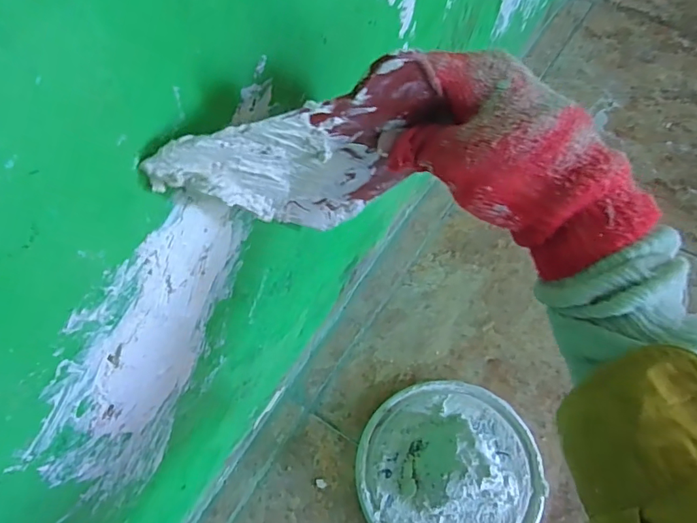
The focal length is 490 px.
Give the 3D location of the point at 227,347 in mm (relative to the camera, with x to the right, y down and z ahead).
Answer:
(-89, 64, 364)

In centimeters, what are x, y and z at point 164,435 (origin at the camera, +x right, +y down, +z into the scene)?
(-12.8, 12.2, 34.2)

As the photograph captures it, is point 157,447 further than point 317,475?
No

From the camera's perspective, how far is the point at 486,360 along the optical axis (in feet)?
1.754

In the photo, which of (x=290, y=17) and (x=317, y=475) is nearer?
(x=290, y=17)

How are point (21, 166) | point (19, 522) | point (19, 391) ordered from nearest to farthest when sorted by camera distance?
point (21, 166) < point (19, 391) < point (19, 522)

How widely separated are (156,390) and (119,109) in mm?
178

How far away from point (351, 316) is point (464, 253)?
0.162 meters

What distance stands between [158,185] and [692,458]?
9.91 inches

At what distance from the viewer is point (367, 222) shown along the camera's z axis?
19.89 inches

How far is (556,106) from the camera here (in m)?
0.219

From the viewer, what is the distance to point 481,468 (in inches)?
16.73

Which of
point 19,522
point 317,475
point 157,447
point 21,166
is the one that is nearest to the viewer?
point 21,166

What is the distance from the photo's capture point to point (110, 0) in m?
0.172

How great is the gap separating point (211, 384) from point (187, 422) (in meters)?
0.032

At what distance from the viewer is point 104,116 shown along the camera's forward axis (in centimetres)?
19.0

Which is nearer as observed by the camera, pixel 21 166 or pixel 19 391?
pixel 21 166

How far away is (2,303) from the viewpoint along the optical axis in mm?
190

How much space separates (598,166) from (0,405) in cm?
27.8

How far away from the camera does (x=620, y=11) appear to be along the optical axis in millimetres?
813

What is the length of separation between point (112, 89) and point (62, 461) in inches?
7.72

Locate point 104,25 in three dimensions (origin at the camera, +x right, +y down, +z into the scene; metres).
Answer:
(-0.085, -0.082, 0.175)

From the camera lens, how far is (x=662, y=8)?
31.85 inches
